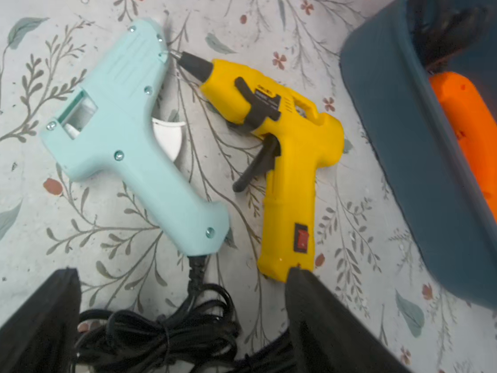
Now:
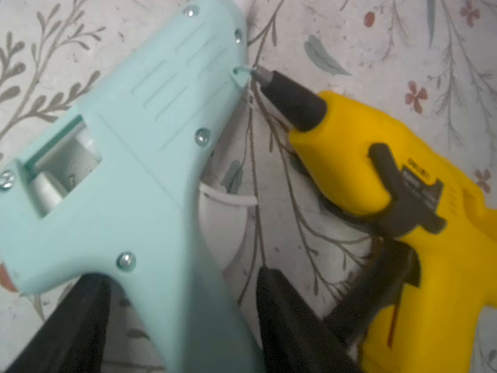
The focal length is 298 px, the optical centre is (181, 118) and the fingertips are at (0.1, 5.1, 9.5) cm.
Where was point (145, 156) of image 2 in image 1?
[120, 102]
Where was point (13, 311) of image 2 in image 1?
[57, 205]
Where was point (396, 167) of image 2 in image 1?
[249, 88]
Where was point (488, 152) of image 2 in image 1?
[330, 87]
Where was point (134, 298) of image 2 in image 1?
[125, 175]
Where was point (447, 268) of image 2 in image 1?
[292, 142]
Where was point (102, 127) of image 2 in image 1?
[95, 91]
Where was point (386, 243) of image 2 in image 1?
[264, 139]
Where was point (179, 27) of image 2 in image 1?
[127, 38]
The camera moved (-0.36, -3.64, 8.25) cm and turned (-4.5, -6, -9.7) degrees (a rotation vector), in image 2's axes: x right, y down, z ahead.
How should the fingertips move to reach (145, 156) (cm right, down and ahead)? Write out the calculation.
Same point in image 1: (120, 102)
Lens distortion: small
Corrected for the turn = (120, 102) rotated by (4.5, 6, 9.7) degrees = (157, 71)
Parallax in y = 71 - 156 = -85 px
Pixels from centre = 71 - 118 = -47 px
Depth = (focal length * move down - pixels from centre * move ahead) / parallax = (298 * (-3.64) - (-47) * 8.25) / (-85) = (-1084.72 - (-387.75)) / (-85) = -696.97 / (-85) = 8.2 cm
Right of the camera = (x - centre x) * depth / focal length = (145 - 181) * 8.2 / 298 = -1.0 cm
Down from the camera = (y - centre y) * depth / focal length = (156 - 118) * 8.2 / 298 = 1.0 cm
Offset = (right, down, depth) - fingertips = (-1.0, 1.0, 8.2) - (0.1, 5.1, 9.5) = (-1.1, -4.1, -1.3) cm
Would closing now pinch that exact spot? no
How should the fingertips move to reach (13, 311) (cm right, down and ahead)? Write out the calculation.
Same point in image 1: (57, 205)
Lens distortion: small
Corrected for the turn = (57, 205) rotated by (4.5, 6, 9.7) degrees = (84, 159)
Parallax in y = 159 - 311 = -152 px
Pixels from centre = 159 - 118 = 41 px
Depth = (focal length * move down - pixels from centre * move ahead) / parallax = (298 * (-3.64) - 41 * 8.25) / (-152) = (-1084.72 - 338.25) / (-152) = -1422.97 / (-152) = 9.4 cm
Right of the camera: about -5.3 cm
Down from the camera: about 5.7 cm
Offset = (right, down, depth) - fingertips = (-5.3, 5.7, 9.4) - (0.1, 5.1, 9.5) = (-5.4, 0.6, -0.1) cm
Would closing now pinch that exact spot? no
